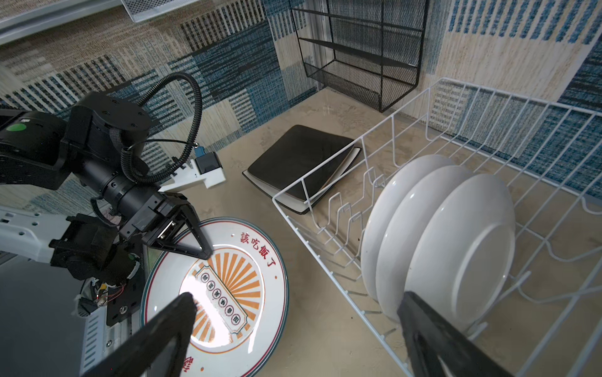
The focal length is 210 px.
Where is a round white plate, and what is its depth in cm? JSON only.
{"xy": [237, 284], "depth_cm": 30.1}
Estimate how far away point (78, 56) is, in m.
0.482
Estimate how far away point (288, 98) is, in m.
0.826
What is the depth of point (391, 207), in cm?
22.6
